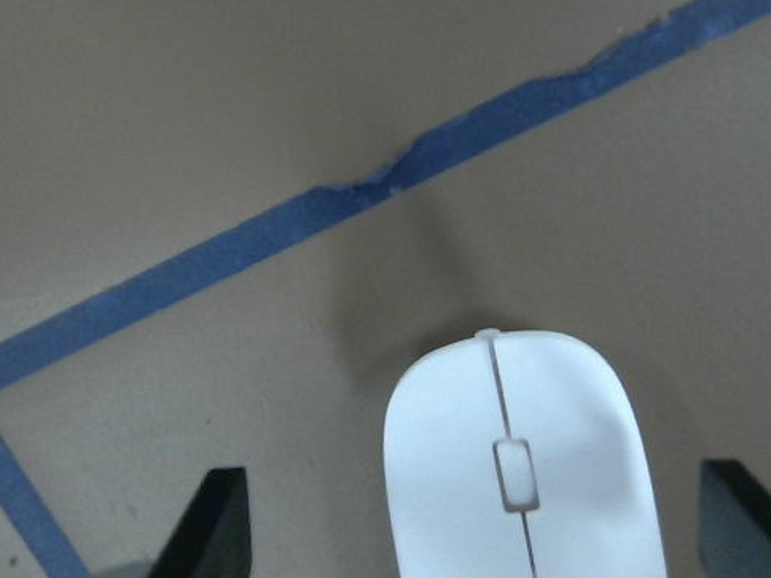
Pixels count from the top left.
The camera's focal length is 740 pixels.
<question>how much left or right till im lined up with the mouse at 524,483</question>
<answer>right 1.1 cm</answer>
